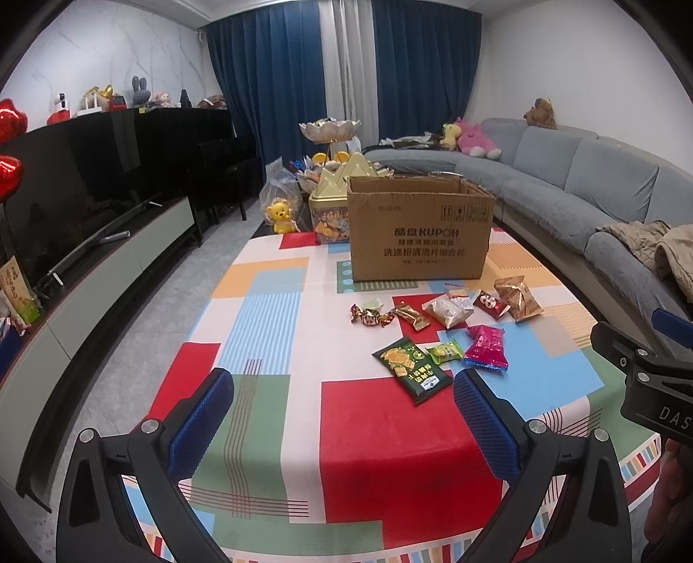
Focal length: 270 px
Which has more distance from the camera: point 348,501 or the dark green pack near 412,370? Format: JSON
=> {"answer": "dark green pack near 412,370"}
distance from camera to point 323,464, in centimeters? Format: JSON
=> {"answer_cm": 21.0}
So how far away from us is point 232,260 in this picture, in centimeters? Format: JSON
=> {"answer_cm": 149.3}
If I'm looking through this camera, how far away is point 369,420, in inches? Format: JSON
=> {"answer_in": 9.7}
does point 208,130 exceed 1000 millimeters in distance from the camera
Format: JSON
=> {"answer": true}
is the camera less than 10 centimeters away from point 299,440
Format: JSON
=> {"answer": false}
